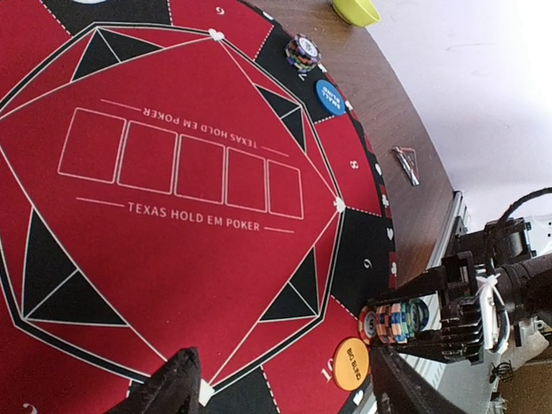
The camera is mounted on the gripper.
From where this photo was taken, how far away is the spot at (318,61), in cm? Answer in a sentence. The estimated depth of the spot at (318,61) from the camera is 28.9 cm.
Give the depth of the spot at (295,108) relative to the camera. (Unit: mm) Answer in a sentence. Looking through the camera, the spot at (295,108) is about 275 mm away.
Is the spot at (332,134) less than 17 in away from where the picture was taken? Yes.
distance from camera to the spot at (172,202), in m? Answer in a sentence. In this image, the depth of the spot at (172,202) is roughly 0.171 m.
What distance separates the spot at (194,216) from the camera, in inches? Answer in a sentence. The camera is separated from the spot at (194,216) by 7.0 in.
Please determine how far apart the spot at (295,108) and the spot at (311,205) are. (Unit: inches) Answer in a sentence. A straight line from the spot at (295,108) to the spot at (311,205) would be 4.0 in long.
